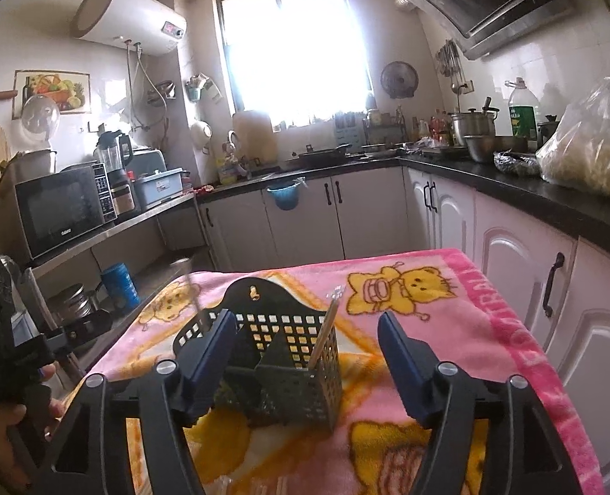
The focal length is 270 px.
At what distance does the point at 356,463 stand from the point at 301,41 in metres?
2.433

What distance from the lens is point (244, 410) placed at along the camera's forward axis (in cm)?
27.1

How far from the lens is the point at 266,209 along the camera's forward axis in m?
1.542

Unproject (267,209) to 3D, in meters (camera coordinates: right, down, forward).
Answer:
(-0.220, -0.225, 1.541)

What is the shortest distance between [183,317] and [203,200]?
1177 mm

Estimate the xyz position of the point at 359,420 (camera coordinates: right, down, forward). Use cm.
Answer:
(6.0, 19.2, 24.3)

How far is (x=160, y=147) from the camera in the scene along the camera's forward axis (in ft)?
5.378

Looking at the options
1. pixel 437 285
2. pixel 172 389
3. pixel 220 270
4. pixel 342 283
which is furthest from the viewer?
pixel 220 270

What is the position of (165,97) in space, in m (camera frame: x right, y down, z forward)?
(-0.993, -1.063, 1.463)

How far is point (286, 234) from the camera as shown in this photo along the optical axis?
5.206ft

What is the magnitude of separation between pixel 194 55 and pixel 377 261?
226.3 centimetres

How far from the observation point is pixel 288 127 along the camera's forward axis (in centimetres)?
190.8

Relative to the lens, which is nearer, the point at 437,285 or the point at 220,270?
the point at 437,285

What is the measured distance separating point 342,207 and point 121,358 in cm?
131.2

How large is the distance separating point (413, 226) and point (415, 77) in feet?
3.900

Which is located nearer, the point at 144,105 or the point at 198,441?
the point at 198,441

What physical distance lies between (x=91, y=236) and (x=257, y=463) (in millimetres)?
978

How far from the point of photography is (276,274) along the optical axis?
657mm

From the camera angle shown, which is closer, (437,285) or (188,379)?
(188,379)

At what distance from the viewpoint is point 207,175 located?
1.878 meters

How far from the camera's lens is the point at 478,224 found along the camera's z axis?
61.3 cm

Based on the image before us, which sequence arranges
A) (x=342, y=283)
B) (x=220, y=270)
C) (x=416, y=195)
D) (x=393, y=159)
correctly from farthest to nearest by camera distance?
(x=220, y=270)
(x=393, y=159)
(x=416, y=195)
(x=342, y=283)

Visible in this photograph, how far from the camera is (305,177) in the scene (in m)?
1.449
